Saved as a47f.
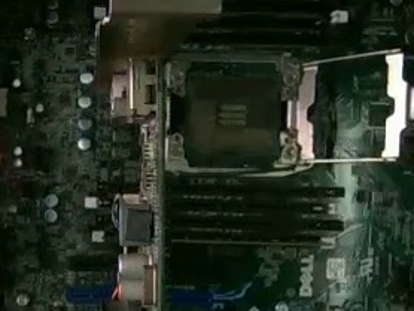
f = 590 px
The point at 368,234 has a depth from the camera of 0.387 metres.
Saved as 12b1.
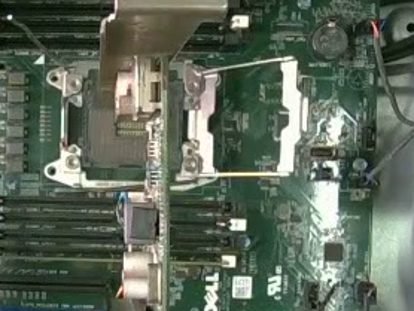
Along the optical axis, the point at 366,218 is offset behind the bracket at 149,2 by 0.245 metres.
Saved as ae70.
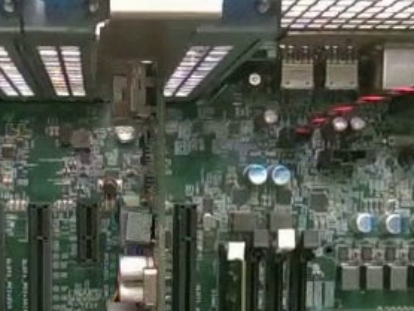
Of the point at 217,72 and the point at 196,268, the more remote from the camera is the point at 196,268.
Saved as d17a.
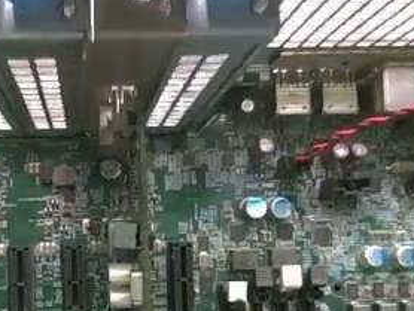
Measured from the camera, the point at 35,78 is 0.152 metres away.
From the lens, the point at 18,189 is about 0.221 metres away.
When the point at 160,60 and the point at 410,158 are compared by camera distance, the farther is the point at 410,158.
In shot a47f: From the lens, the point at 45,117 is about 0.367 metres away.
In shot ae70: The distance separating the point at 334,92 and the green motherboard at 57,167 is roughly 0.121 metres.
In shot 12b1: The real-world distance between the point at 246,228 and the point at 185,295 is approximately 0.054 metres.
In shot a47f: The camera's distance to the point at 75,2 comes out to 0.375 metres.
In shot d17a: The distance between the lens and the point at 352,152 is 0.244 metres.
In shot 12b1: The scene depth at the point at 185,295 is 0.348 metres.
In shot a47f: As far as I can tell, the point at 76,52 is 0.372 metres from the camera.
